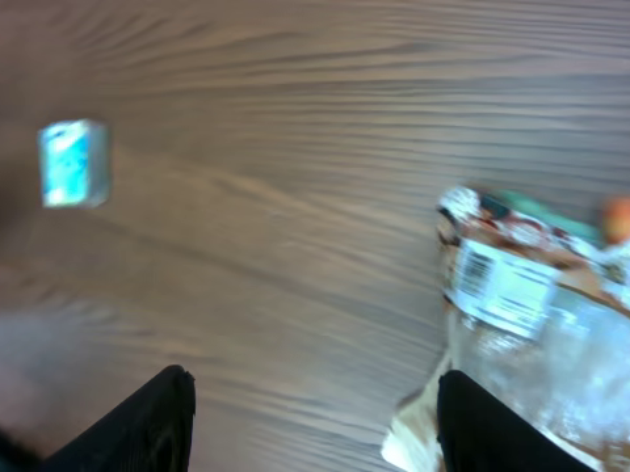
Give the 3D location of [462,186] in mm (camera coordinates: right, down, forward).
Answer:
(101, -34, 289)

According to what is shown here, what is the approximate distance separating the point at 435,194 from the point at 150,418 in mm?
257

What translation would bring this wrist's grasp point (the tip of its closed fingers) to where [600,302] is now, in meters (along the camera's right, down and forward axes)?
(0.147, 0.000, 0.122)

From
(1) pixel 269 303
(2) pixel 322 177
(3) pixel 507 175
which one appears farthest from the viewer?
(1) pixel 269 303

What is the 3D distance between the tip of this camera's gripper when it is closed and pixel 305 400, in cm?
27.7

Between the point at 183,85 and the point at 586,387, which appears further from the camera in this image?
the point at 183,85

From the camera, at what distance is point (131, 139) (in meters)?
0.400

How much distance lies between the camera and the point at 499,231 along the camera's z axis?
0.242 metres

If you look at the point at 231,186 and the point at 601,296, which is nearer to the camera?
the point at 601,296

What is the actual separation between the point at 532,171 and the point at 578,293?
0.287ft

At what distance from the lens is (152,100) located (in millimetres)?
387

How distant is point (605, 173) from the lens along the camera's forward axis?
0.836 ft

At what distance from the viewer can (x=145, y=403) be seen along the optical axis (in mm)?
75

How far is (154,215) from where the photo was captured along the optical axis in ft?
1.302

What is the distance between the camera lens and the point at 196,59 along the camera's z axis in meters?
0.365

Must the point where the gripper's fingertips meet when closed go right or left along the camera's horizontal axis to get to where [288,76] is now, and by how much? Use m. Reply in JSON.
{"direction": "left", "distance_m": 0.023}

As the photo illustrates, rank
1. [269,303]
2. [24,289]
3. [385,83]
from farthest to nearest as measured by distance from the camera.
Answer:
1. [24,289]
2. [269,303]
3. [385,83]

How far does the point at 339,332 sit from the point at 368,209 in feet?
0.327

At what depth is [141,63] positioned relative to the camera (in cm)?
38.9

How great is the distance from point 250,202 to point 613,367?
27.0cm

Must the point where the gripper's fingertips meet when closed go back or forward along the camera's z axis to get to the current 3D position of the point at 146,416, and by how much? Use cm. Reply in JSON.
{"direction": "back", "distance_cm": 2.3}

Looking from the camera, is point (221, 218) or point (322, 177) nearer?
point (322, 177)

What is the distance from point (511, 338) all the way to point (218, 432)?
0.913 feet

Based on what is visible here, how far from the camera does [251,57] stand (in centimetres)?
34.4

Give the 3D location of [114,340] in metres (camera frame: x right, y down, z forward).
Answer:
(-0.201, 0.105, 0.433)

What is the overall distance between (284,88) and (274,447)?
0.301m

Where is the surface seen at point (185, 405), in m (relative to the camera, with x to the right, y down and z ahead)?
(-0.027, 0.036, 0.091)
